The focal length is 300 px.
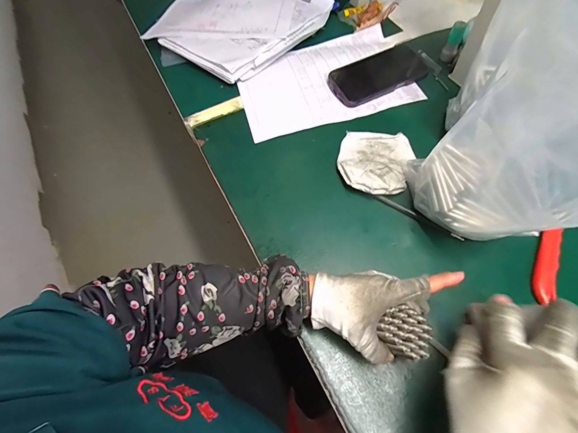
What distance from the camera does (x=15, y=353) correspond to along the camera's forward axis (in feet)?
0.61

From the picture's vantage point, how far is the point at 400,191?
1.326ft

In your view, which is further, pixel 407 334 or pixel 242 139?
pixel 242 139

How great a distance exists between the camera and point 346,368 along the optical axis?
31.4 centimetres

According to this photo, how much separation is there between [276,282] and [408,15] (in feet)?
2.17

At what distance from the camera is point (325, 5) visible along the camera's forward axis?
2.118ft

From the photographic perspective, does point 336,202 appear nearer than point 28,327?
No

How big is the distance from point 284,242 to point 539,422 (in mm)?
275

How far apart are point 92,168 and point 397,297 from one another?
1627 millimetres

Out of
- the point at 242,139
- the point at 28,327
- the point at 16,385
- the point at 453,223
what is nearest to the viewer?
the point at 16,385

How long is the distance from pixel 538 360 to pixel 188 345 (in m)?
0.29

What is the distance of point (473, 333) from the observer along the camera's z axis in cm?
25.8

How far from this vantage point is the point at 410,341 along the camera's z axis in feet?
0.92

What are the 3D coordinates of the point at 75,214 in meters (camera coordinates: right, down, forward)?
(-1.051, -0.008, 1.488)

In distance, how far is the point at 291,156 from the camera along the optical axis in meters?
0.45

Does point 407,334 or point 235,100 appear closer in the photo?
point 407,334

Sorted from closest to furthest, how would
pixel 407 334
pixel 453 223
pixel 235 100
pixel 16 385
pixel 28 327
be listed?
pixel 16 385, pixel 28 327, pixel 407 334, pixel 453 223, pixel 235 100

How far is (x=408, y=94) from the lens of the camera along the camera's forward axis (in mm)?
517

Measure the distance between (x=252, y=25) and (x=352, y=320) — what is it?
609 millimetres

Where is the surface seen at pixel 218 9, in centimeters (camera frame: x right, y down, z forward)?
(-15.4, -45.5, 66.3)

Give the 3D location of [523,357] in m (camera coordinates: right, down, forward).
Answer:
(0.164, 0.098, 0.211)

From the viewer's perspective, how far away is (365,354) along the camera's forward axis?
11.32 inches
